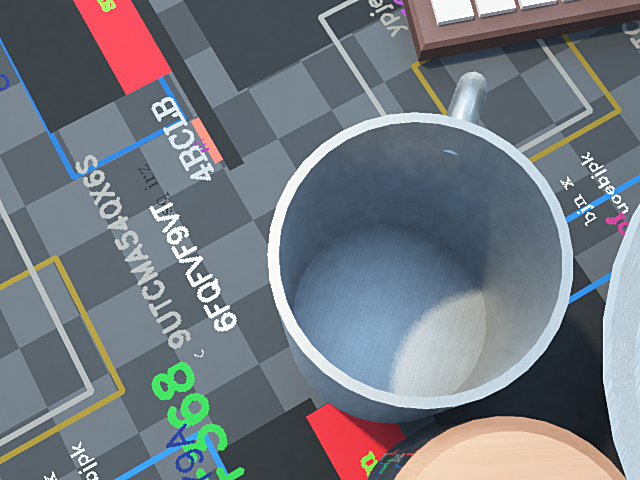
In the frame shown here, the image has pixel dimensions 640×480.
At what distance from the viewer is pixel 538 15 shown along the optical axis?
13.62 inches

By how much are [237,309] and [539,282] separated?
134 mm

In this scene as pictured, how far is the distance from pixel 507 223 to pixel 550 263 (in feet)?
0.111

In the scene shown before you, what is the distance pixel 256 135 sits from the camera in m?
0.347

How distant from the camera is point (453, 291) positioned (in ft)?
1.062

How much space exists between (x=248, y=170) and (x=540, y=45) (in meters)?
0.145

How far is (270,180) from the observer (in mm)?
341

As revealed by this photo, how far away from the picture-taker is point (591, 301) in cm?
32.6

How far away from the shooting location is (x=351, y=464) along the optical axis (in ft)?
1.017

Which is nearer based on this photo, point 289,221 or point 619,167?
point 289,221

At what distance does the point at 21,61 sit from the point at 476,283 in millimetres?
227

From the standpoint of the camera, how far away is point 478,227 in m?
0.288

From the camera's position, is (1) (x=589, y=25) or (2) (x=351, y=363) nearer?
(2) (x=351, y=363)

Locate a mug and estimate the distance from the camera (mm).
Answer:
(418,263), 327 mm

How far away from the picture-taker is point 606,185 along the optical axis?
34.0 cm

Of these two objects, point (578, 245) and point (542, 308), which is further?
point (578, 245)

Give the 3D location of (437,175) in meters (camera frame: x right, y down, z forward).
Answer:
(0.040, -0.022, 0.268)

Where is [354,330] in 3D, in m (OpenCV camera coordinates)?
(0.014, 0.037, 0.320)
